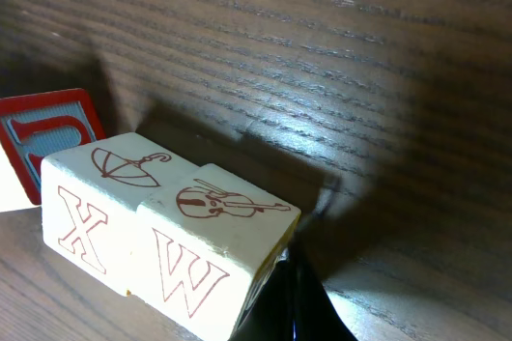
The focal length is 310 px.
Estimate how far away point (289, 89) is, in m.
0.078
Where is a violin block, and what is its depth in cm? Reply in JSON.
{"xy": [213, 236], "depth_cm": 7.1}
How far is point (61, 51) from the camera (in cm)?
10.1
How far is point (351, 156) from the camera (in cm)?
7.9
